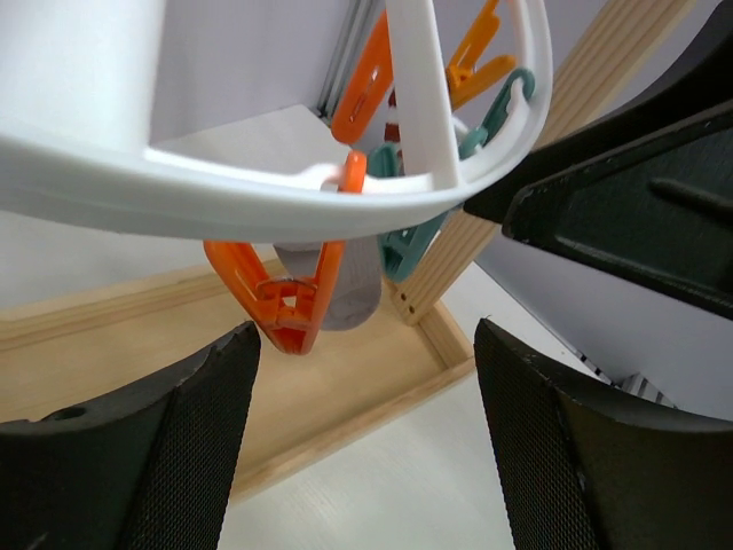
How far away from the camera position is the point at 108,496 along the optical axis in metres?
0.065

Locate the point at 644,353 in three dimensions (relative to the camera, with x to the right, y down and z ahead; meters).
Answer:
(0.434, 0.119, 0.702)

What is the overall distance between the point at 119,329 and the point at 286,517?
25.7cm

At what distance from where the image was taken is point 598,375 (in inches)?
28.33

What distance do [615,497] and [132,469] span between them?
75mm

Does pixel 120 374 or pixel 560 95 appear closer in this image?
pixel 560 95

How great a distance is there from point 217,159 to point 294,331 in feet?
1.956

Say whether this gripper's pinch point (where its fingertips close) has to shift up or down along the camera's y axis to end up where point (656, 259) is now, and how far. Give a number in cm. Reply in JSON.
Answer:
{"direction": "up", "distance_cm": 2.3}

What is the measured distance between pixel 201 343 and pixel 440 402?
0.970 feet

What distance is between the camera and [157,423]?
79 millimetres

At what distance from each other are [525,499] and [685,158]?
0.295 ft

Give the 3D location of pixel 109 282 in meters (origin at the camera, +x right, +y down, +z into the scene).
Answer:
(-0.292, 0.004, 0.497)

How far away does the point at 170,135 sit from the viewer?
65.2 cm

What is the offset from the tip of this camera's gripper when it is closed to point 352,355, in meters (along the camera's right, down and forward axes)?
(-0.020, 0.077, 0.398)

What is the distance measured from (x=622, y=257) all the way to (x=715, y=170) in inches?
1.12

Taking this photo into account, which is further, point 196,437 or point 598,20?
point 598,20

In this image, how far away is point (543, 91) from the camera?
12.1cm

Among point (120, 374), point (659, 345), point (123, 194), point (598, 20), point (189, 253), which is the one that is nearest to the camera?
point (123, 194)

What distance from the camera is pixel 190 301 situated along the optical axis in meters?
0.512

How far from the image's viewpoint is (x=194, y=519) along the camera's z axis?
9.5cm

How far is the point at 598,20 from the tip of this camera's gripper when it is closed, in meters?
0.322

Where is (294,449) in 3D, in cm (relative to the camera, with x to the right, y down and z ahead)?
(-7.1, 16.2, 42.1)

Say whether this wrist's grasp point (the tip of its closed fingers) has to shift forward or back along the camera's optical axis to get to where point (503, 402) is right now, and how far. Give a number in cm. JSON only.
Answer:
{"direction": "back", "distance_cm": 3.0}

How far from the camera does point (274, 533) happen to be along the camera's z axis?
1.361ft

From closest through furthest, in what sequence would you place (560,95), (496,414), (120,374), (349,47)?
(496,414) → (560,95) → (120,374) → (349,47)

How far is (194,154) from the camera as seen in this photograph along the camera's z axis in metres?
0.655

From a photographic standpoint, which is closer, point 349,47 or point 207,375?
point 207,375
